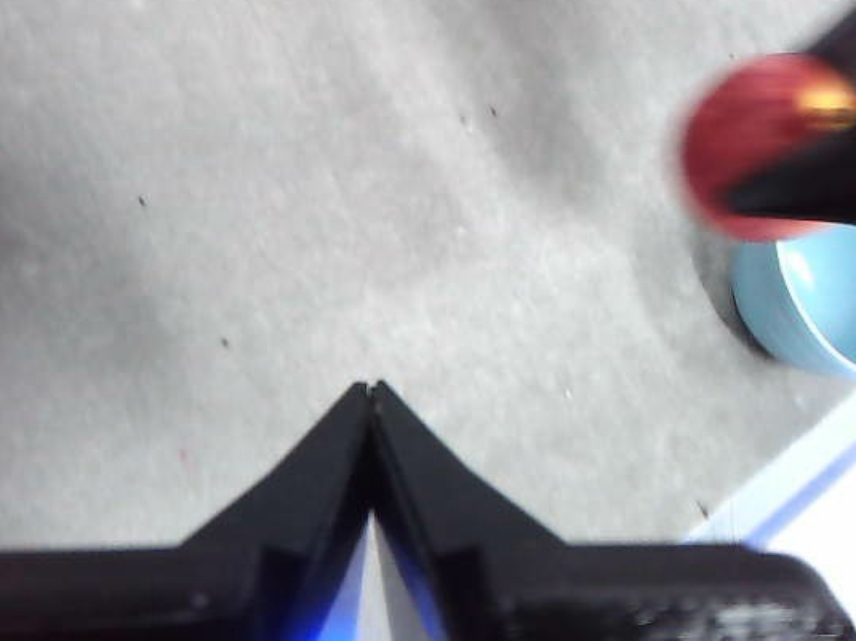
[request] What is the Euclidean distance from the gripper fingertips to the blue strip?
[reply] 16.7 inches away.
